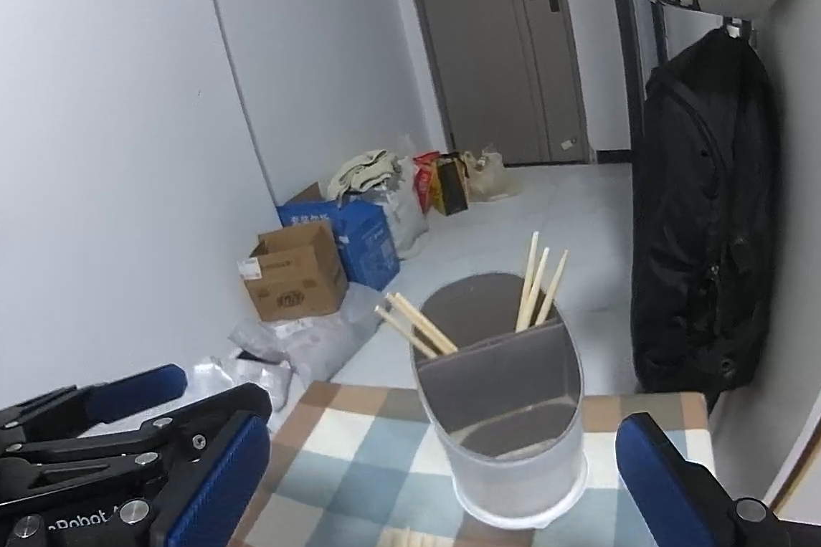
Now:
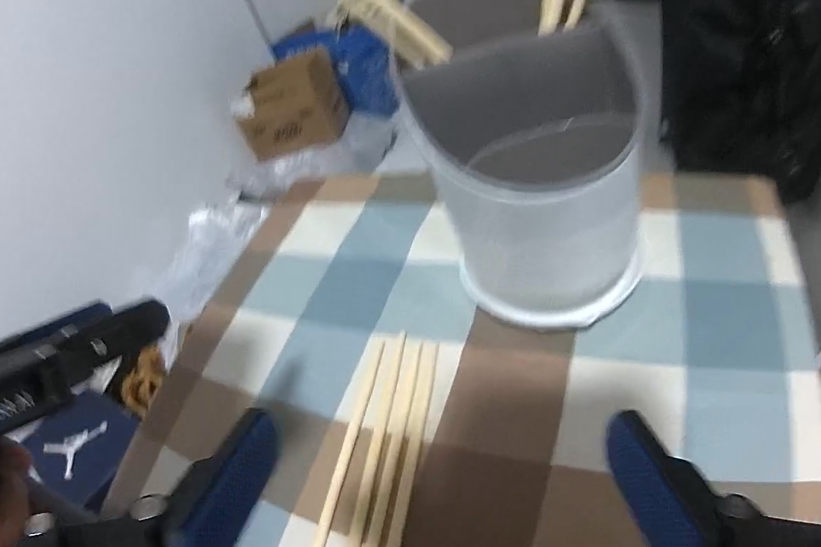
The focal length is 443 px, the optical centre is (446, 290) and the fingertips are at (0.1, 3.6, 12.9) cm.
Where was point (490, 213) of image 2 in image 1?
[475, 469]
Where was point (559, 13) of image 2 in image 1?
[533, 308]
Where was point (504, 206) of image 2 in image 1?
[484, 466]
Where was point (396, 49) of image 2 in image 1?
[413, 342]
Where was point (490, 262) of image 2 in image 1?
[474, 490]
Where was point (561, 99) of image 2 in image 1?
[529, 385]
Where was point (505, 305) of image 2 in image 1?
[484, 512]
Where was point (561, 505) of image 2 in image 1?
out of view
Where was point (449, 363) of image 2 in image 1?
out of view
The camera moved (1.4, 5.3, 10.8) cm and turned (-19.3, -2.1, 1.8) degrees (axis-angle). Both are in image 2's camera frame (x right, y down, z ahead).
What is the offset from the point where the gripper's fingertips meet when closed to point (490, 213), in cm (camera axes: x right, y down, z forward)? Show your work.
Same point in image 1: (475, 469)
Lens distortion: too large to triangulate
Depth by eye ≈ 19.0 cm
Right of the camera = (x − centre x) × depth ÷ focal length = (490 − 446) × 19.0 ÷ 443 = 1.9 cm
Down from the camera = (y − centre y) × depth ÷ focal length = (213 − 290) × 19.0 ÷ 443 = -3.3 cm
From the fingertips = (right, down, depth) − fingertips = (1.9, -3.3, 19.0) − (0.1, 3.6, 12.9) = (1.8, -6.9, 6.1) cm
Would the fingertips close on that exact spot? no
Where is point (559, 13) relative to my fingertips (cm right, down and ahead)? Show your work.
Same point in image 1: (533, 308)
Lens distortion: too large to triangulate
Depth by eye ≈ 19.2 cm
Right of the camera ≈ 5.9 cm
Down from the camera ≈ -14.4 cm
From the fingertips = (right, down, depth) − fingertips = (5.9, -14.4, 19.2) − (0.1, 3.6, 12.9) = (5.8, -18.0, 6.3) cm
Would the fingertips close on that exact spot? no
